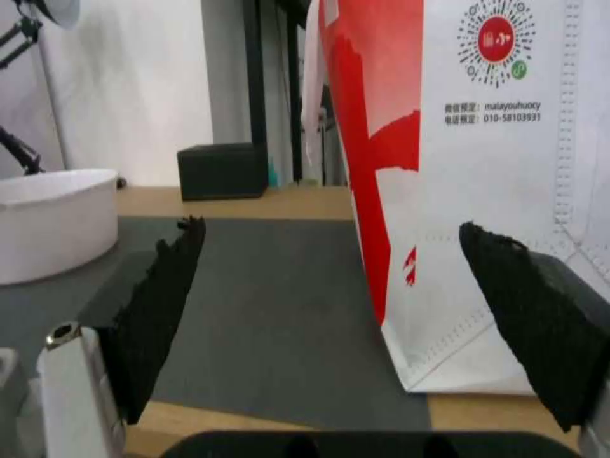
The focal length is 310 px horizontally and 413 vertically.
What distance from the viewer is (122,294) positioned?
7.8 cm

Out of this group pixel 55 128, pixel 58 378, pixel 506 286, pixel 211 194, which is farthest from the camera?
pixel 55 128

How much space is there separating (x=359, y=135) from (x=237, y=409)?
0.639 ft

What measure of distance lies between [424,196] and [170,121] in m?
0.872

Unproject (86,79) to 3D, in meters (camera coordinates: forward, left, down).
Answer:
(0.938, 0.676, -0.341)

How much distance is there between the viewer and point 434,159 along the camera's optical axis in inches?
8.44

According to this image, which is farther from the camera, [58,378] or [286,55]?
[286,55]

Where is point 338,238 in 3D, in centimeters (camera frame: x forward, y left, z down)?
(51.8, -5.4, 1.4)

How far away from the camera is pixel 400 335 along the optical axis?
24.7 centimetres

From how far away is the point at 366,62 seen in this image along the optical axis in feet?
0.794

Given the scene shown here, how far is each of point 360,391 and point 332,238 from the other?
0.921 ft

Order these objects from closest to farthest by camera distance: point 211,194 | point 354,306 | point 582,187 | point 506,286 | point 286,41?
point 506,286 → point 582,187 → point 354,306 → point 211,194 → point 286,41

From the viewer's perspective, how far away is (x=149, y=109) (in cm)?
91.6

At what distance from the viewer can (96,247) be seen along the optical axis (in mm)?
488

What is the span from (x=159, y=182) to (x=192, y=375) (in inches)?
31.33

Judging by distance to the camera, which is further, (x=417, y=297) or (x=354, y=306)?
(x=354, y=306)

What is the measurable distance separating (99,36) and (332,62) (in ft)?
3.057

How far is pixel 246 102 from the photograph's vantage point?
1.070 meters

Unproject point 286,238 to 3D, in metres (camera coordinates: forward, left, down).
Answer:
(0.531, 0.033, 0.014)

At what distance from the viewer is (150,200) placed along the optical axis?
810 mm

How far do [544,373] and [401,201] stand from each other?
0.494 ft

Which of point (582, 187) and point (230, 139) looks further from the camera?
point (230, 139)

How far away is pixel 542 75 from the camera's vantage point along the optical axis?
196 mm
